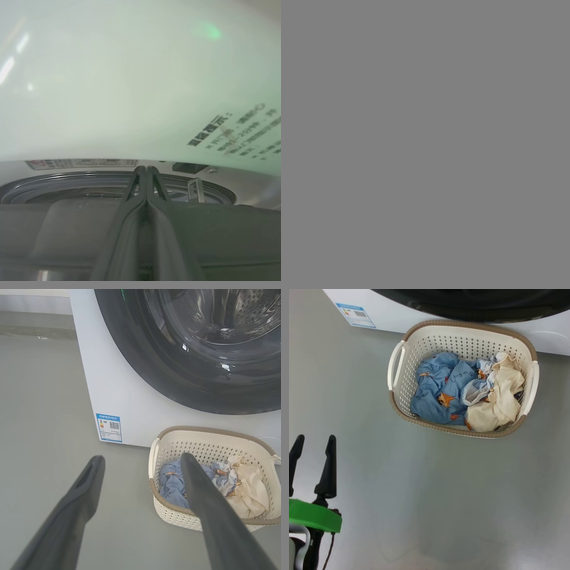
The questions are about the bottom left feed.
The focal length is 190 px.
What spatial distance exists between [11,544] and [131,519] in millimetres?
267

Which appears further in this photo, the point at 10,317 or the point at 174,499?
the point at 10,317

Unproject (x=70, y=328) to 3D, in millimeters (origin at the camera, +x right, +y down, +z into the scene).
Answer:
(-379, -548, 1032)

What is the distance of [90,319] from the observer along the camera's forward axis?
35.1 centimetres

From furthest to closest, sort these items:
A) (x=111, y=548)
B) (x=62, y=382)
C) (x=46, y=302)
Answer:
(x=46, y=302) > (x=62, y=382) > (x=111, y=548)

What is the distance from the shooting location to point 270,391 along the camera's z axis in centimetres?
34.4

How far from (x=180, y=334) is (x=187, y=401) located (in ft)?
0.426

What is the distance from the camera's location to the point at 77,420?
0.692 metres

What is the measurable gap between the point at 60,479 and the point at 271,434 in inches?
22.25

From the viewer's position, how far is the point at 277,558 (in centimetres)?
40.3

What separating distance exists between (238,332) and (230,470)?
1.031 feet

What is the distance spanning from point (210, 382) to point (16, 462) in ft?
1.876

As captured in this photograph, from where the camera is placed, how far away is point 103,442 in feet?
2.066

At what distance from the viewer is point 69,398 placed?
78.0 cm

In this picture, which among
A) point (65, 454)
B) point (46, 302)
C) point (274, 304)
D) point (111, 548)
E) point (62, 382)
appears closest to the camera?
point (274, 304)

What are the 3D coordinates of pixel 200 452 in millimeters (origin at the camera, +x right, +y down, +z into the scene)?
(165, 63, 529)

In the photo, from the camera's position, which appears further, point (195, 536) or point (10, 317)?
point (10, 317)

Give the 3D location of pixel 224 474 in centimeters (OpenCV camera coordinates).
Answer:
(20.9, 11.3, 47.7)

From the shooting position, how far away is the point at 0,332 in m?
1.128

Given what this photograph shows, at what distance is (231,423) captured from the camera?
470 mm

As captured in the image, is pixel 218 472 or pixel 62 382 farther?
pixel 62 382

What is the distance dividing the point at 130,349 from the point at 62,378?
2.077 ft

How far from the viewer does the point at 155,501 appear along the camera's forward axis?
0.390 meters
